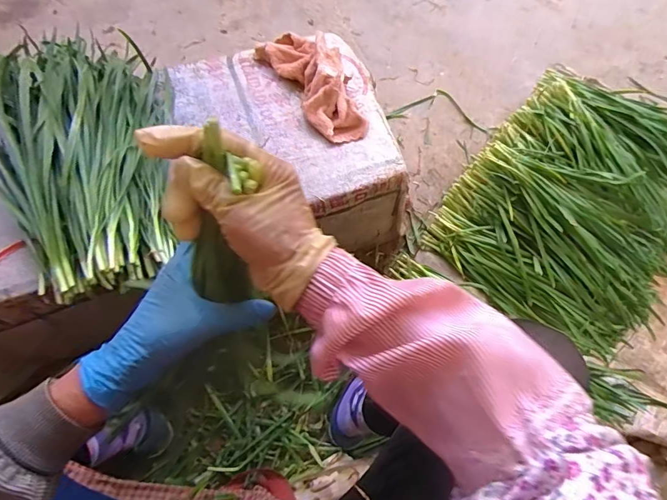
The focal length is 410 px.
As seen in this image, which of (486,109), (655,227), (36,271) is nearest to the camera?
(36,271)

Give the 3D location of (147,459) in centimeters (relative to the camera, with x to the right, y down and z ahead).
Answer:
(-29.3, 33.6, 69.7)

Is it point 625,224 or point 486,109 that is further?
point 486,109

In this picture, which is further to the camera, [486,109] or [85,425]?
[486,109]

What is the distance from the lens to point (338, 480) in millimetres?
548

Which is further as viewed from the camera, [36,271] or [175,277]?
[36,271]

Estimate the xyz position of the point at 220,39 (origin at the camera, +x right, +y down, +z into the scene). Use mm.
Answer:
(-288, -549, 1112)

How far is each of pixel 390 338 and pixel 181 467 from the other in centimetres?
59.0

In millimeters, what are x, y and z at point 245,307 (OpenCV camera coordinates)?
(-70, 47, 344)

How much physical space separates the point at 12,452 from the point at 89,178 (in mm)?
350

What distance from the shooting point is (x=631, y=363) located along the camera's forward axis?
0.739m

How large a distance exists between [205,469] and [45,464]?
1.419 feet

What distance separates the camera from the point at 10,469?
292 mm

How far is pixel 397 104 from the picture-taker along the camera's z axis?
100.6cm

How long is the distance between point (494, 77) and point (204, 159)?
98.6 cm

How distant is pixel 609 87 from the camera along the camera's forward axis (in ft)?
3.365

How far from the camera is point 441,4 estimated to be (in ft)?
3.788

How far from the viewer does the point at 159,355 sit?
33.0 centimetres

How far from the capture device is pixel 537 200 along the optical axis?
2.555 feet

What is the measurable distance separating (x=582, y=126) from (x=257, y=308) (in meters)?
0.825

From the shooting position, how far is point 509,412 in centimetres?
23.8

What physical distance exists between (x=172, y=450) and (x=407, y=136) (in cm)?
78.8

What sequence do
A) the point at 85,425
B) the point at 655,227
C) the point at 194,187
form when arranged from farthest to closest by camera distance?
the point at 655,227, the point at 85,425, the point at 194,187
